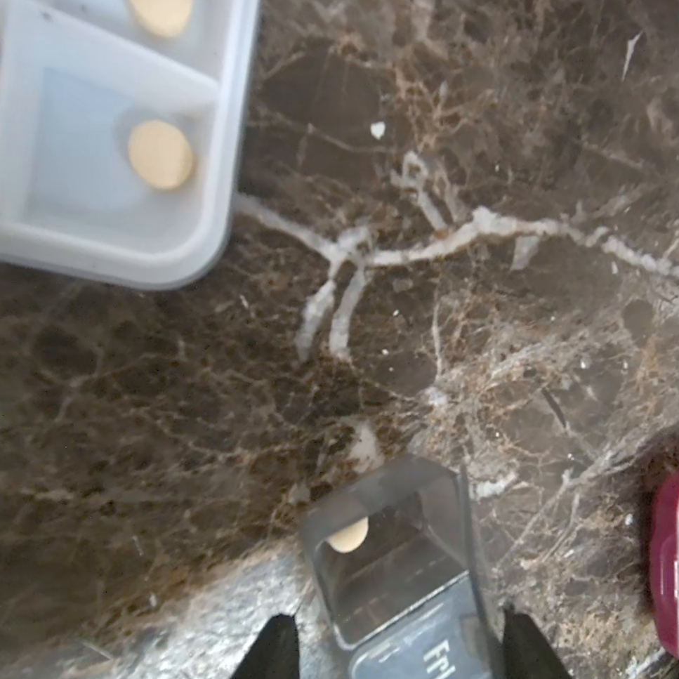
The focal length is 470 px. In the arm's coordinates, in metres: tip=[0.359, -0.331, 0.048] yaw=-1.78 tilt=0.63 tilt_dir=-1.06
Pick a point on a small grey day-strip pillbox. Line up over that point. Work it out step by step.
Small grey day-strip pillbox: pixel (431, 673)
Going straight down, the gripper lands at: (371, 611)
Error right in the image ≈ 0.015 m
Error up in the image ≈ -0.016 m
Image right, in the arm's axes = (cos(yaw), sin(yaw)) = (cos(-1.78), sin(-1.78)) = (-0.208, -0.978)
Image up, in the arm's axes = (-sin(yaw), cos(yaw)) = (0.978, -0.208)
Move = error right × image right + error up × image up = 0.015 × (-0.208, -0.978) + (-0.016) × (0.978, -0.208) = (-0.019, -0.011) m
Target = tip + move = (0.359, -0.331) + (-0.019, -0.011) = (0.340, -0.342) m
Distance to move = √((-0.019)² + (-0.011)²) = 0.022 m
Already lined up (within 0.02 m)? 0.022 ≥ 0.02, so no
